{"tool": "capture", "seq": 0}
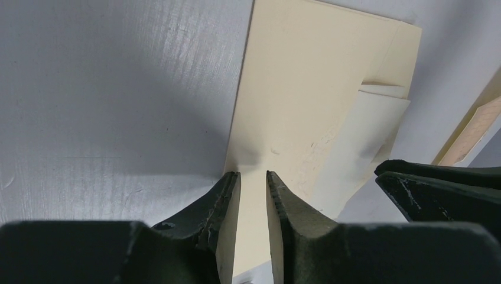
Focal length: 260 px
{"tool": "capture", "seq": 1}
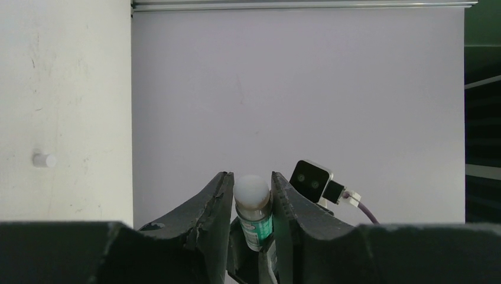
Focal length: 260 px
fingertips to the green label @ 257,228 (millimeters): 35
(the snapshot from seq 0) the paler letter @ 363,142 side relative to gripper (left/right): right
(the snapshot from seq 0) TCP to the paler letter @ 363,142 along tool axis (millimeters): 77
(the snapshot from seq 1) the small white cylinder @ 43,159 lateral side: left
